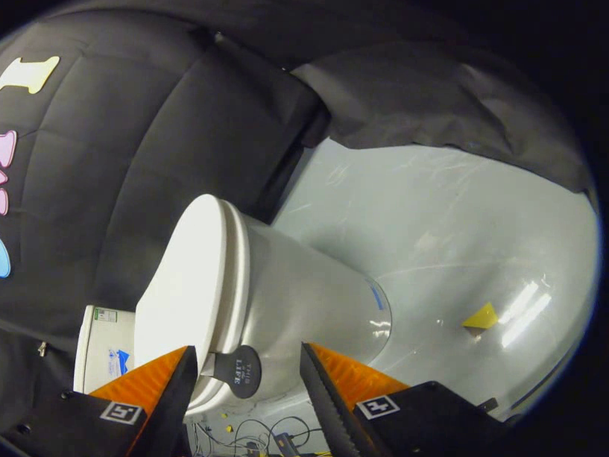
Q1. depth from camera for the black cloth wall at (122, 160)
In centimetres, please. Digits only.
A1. 57.4

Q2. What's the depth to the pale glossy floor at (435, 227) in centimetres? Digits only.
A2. 47.3

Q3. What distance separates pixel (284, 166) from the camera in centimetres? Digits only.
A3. 95.5

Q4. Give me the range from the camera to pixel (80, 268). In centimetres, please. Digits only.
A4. 65.3

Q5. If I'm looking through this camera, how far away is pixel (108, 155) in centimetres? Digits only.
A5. 53.6

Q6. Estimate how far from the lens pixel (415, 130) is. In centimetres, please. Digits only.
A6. 56.6

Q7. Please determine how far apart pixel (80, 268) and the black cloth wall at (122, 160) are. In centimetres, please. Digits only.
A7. 57.7

